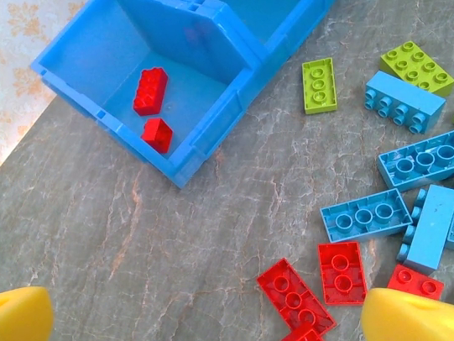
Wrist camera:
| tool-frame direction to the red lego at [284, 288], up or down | down |
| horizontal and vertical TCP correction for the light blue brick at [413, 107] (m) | 0.179 right; 0.005 up |
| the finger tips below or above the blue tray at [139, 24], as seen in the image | below |
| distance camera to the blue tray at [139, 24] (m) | 0.452 |
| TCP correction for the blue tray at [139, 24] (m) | 0.093 left; 0.068 up |
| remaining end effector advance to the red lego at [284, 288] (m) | 0.141 |
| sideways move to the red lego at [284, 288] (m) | 0.067 right |
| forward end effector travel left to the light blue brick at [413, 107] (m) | 0.217 |
